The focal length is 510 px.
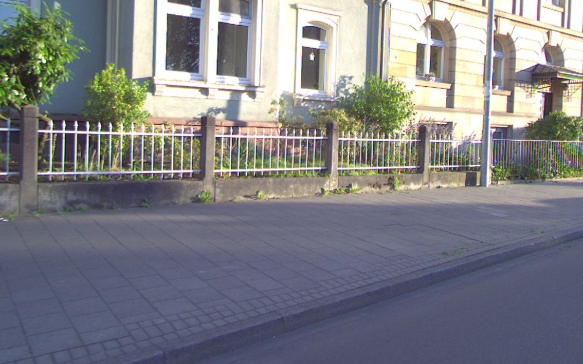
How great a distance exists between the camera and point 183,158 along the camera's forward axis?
341 inches

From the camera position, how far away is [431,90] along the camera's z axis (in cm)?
1668

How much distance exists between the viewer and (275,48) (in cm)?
1150

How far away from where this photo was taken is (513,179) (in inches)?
514

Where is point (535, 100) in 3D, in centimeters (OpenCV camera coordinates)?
(957, -310, 2002)

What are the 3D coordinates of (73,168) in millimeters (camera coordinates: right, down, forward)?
(-3511, -214, 8146)

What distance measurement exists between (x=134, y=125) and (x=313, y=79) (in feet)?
34.3

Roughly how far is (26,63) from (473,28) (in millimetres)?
15106

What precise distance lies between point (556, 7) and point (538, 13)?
1367 mm

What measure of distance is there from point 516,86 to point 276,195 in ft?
46.1

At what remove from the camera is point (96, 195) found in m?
7.22

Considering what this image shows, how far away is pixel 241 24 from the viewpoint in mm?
12652

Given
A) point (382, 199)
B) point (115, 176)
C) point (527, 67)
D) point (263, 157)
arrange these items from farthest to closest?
point (527, 67) → point (263, 157) → point (382, 199) → point (115, 176)

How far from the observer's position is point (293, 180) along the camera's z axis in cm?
914

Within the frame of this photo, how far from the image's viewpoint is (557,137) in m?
15.7

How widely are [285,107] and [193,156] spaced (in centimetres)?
527

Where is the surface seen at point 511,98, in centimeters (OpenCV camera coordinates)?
(828, -304, 1924)

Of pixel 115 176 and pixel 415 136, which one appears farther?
pixel 415 136

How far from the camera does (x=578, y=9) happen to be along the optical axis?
21300 millimetres

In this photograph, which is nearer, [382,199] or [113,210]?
[113,210]

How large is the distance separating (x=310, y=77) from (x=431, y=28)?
441cm

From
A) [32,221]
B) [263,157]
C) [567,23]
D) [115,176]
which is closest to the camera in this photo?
[32,221]

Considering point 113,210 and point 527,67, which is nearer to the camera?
point 113,210
